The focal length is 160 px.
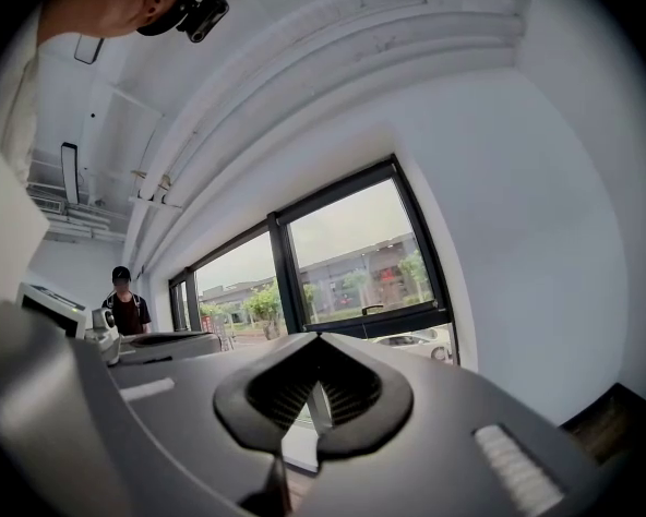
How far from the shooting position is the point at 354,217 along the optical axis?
3.169ft

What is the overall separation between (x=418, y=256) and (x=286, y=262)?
0.81 metres

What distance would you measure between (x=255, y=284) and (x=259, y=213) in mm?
589

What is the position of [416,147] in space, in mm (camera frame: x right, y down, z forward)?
(367, -426, 515)

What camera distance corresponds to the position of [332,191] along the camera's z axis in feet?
3.18

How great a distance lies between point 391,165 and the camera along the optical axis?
0.82m

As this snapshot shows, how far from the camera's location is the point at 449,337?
0.70m

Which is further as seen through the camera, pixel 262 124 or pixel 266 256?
pixel 266 256

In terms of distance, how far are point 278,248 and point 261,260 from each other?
28.9cm

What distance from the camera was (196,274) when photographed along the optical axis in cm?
186.5

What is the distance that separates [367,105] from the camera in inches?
23.52

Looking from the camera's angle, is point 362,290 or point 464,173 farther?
point 362,290

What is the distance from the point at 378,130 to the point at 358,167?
27.2cm

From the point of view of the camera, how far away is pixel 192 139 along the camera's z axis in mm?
597

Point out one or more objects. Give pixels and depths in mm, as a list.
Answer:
- bar (399,321): 777 mm

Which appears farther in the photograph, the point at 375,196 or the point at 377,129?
the point at 375,196

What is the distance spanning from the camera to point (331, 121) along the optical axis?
67.4cm

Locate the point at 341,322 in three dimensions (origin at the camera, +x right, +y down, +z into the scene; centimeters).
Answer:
(10.6, 37.4, 92.9)
